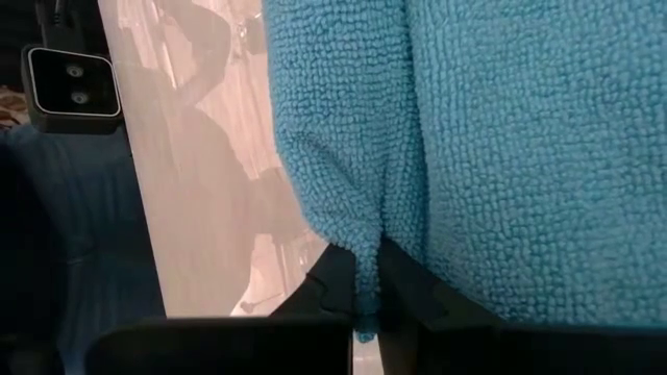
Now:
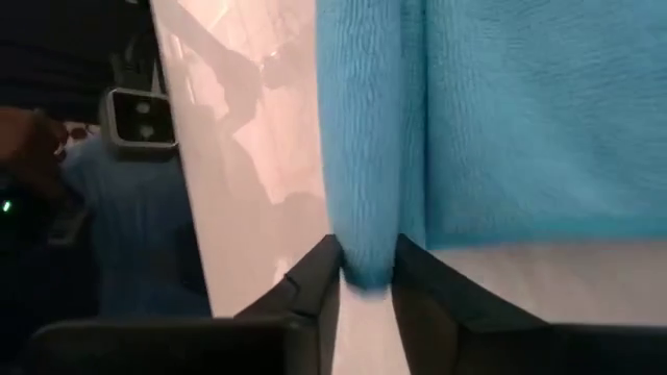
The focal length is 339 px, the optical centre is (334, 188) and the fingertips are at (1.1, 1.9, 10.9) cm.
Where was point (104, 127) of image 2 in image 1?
[28, 93]
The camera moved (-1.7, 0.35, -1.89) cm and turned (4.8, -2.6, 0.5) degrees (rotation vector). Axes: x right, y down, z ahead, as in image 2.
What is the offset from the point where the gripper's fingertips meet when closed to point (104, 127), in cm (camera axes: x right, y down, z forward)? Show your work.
Same point in image 1: (28, 93)
Lens distortion: small
Corrected for the turn = (28, 93) rotated by (-4.8, 2.6, -0.5) degrees = (60, 128)
Parallax in x = 60 - 104 = -44 px
Pixels from centre = 60 - 334 = -274 px
Depth = (focal length * move right - pixels from centre * move ahead) / parallax = (339 * (-1.7) - (-274) * (-1.89)) / (-44) = (-576.3 - 517.86) / (-44) = -1094.16 / (-44) = 24.9 cm
Right of the camera: about -17.1 cm
Down from the camera: about -4.5 cm
From the fingertips = (right, down, depth) - fingertips = (-17.1, -4.5, 24.9) - (1.1, 1.9, 10.9) = (-18.2, -6.4, 14.0) cm
Between the fingers? no
